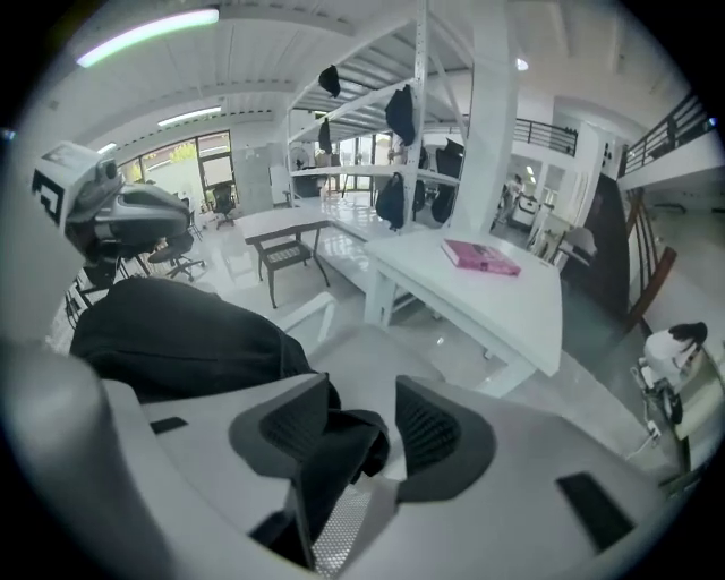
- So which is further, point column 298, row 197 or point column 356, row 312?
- point column 298, row 197
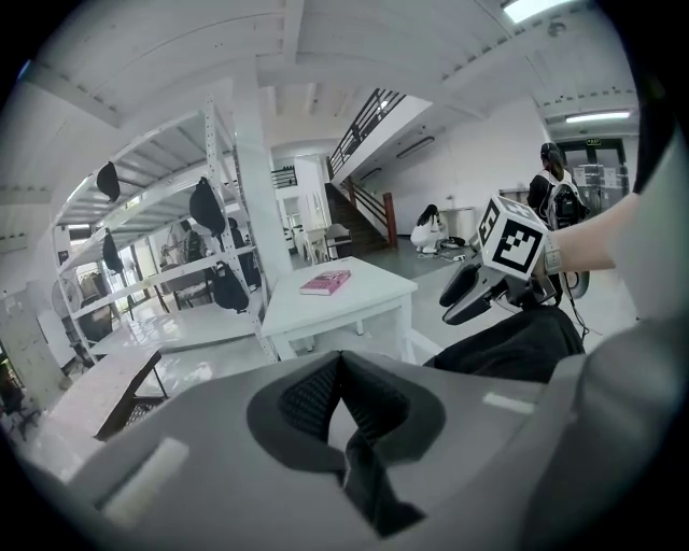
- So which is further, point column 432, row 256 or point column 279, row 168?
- point column 279, row 168
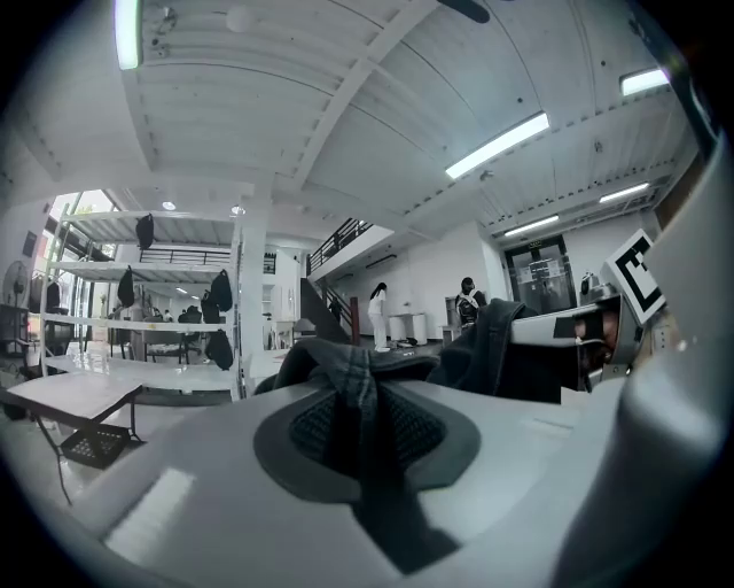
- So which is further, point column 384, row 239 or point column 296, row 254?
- point column 296, row 254
